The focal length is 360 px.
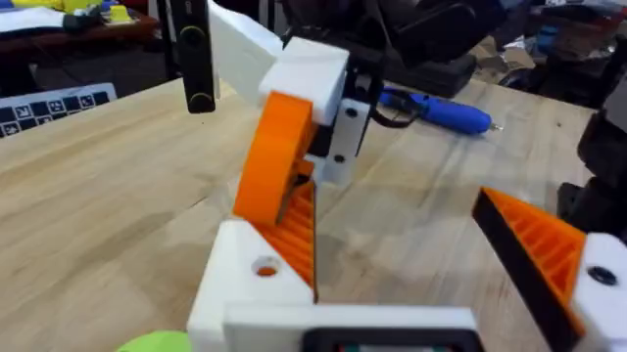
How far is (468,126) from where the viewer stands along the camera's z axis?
0.618 meters

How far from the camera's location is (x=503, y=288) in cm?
36.4

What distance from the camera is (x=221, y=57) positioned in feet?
0.929

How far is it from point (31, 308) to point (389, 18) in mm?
379

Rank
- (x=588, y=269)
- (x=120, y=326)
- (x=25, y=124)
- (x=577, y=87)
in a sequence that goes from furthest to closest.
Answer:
(x=577, y=87)
(x=25, y=124)
(x=120, y=326)
(x=588, y=269)

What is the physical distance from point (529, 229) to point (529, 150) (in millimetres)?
566

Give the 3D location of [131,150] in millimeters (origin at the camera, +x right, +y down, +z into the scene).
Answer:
(-257, -42, 512)

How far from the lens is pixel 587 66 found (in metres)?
1.534

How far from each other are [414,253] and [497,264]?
90mm

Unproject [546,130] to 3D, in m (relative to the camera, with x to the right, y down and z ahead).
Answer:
(0.449, -0.094, 0.680)

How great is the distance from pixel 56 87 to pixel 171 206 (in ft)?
5.118

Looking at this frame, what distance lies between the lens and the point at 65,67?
1.622 m

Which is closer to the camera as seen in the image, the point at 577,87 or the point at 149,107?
the point at 149,107

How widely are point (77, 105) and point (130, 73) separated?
1.661 meters

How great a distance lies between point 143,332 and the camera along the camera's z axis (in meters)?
0.294

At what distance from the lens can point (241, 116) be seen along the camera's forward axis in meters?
0.621

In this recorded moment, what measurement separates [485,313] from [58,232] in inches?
17.31

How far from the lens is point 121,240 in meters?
0.374

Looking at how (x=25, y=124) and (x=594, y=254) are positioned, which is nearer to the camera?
(x=594, y=254)

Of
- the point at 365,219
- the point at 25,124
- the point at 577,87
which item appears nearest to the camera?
the point at 365,219

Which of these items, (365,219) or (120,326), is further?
(365,219)

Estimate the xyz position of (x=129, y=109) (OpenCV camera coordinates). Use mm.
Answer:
(-310, -121, 611)

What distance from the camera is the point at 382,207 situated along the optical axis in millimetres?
453
